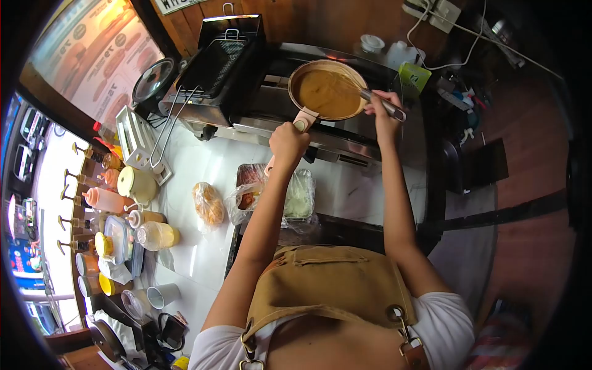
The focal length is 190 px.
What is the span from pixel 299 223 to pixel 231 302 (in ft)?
0.90

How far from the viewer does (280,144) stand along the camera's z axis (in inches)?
14.54

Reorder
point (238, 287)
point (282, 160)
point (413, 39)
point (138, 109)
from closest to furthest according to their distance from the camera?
point (238, 287) < point (282, 160) < point (413, 39) < point (138, 109)

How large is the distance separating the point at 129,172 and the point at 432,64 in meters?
1.11

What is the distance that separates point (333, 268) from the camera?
0.24 metres

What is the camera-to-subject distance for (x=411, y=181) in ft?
1.83

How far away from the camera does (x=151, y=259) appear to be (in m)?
0.53

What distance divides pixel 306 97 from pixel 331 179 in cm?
25.5

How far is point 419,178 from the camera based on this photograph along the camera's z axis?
1.821 ft

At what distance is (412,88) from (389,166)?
0.42 m

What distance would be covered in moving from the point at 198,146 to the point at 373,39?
710 mm

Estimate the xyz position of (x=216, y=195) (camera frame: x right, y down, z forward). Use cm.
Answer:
(-23.1, 3.9, 56.2)

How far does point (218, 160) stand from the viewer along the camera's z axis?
1.977ft

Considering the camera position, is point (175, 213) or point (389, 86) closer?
point (389, 86)

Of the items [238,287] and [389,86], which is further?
[389,86]

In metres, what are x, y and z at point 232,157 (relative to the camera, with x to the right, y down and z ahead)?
(-0.191, -0.084, 0.603)

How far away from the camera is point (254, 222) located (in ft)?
1.10

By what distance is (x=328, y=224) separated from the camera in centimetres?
54.6

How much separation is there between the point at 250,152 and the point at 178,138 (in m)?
0.33

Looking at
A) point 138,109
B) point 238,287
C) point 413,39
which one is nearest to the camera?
point 238,287

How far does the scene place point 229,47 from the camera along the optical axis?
0.47m

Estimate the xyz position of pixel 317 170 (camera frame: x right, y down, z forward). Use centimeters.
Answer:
(8.2, -4.0, 58.4)

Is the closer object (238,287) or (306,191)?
(238,287)
